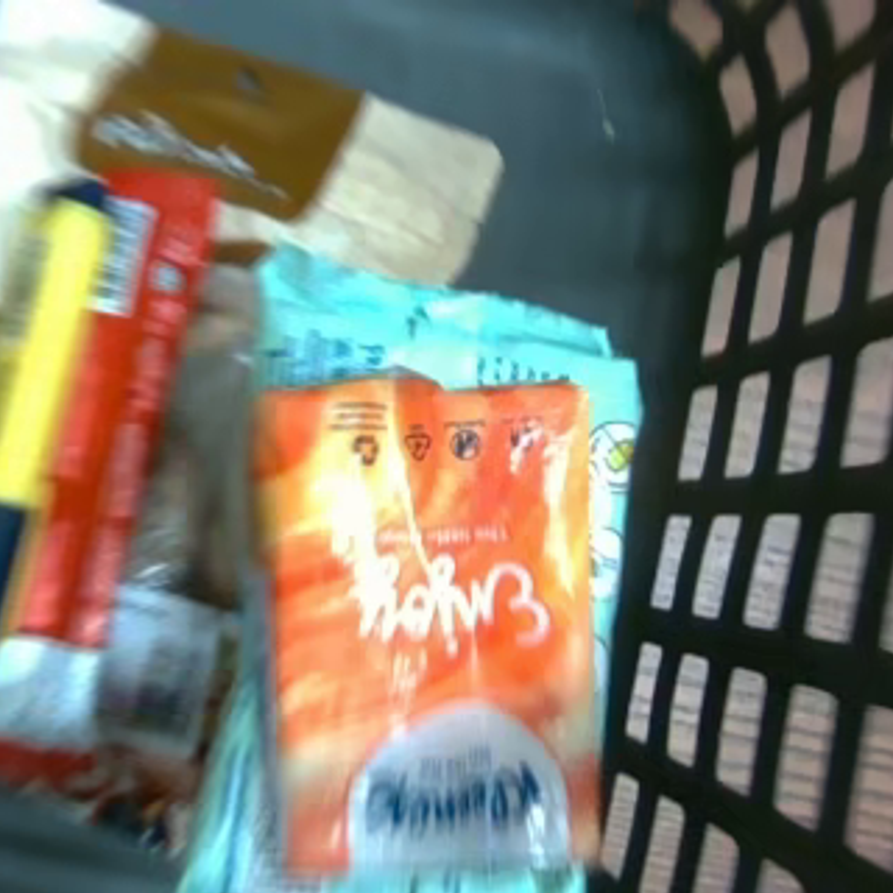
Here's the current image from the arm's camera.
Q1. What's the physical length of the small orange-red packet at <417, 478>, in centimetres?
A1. 7.5

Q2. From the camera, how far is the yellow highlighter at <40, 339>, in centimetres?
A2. 22.1

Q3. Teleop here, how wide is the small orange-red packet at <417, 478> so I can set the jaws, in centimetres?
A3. 5.0

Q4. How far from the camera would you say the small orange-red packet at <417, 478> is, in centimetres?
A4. 13.8

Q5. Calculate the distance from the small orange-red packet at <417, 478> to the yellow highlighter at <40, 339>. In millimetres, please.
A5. 126

